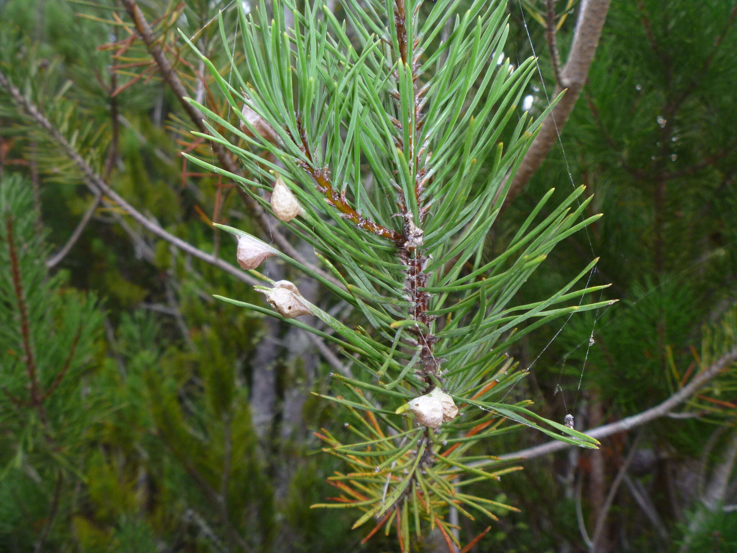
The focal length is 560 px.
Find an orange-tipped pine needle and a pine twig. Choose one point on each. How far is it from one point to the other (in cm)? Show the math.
Orange-tipped pine needle: pixel (469, 436), depth ≈ 28.6 cm
Pine twig: pixel (65, 365), depth ≈ 49.7 cm
Difference in the image plane ≈ 32.1 cm
Depth difference = 49.7 - 28.6 = 21.1 cm
Total distance = sqrt(difference in the image plane^2 + depth difference^2) = sqrt(32.1^2 + 21.1^2) = 38.4 cm
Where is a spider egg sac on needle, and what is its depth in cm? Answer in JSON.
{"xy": [432, 408], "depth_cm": 21.1}
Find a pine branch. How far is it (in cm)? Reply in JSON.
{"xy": [22, 315], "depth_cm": 47.1}
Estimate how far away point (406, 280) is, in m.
0.236
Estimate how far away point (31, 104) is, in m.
0.452
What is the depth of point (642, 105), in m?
0.415
